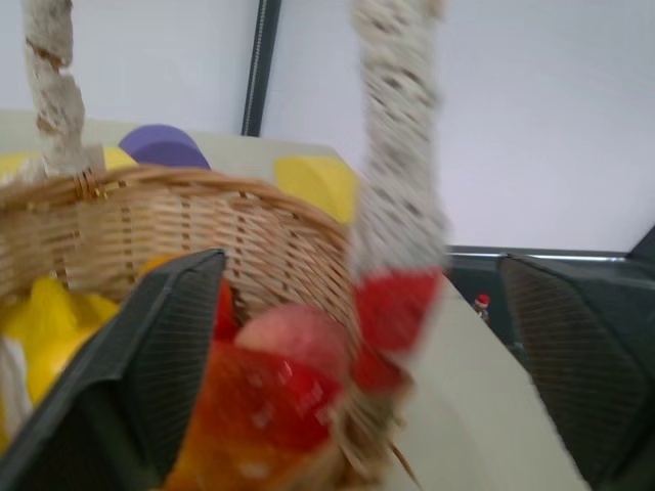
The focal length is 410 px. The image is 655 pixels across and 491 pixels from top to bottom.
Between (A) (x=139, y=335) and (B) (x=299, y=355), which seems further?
(B) (x=299, y=355)

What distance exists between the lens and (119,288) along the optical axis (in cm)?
24.2

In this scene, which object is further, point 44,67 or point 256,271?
point 256,271

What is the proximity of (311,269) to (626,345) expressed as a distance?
187 millimetres

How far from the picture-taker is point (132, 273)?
24.4 cm

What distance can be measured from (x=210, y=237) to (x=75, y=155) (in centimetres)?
8.4

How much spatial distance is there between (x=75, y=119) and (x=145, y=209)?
0.066m

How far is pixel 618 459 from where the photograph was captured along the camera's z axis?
63 mm

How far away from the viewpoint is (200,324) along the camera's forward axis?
84 millimetres

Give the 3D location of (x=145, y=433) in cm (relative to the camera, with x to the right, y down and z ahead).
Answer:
(-2.8, 3.0, 6.3)

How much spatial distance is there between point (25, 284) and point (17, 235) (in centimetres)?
2.7

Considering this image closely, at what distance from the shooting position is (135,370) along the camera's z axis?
5.9 centimetres

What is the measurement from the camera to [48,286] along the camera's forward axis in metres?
0.200

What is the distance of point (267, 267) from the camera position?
0.826 ft

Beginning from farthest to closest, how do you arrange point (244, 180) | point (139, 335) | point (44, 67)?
point (244, 180) > point (44, 67) > point (139, 335)

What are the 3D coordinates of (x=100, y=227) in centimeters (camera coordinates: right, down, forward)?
(-12.7, -1.0, 22.9)

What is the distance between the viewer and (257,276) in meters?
0.254

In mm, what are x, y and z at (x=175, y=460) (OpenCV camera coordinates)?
(-27, 39, 72)

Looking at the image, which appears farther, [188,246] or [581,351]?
[188,246]

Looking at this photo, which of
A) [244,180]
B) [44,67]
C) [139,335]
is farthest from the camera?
[244,180]

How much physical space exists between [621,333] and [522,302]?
2.9 centimetres

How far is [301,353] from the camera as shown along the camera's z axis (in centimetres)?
19.2

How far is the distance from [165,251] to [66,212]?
0.056 m
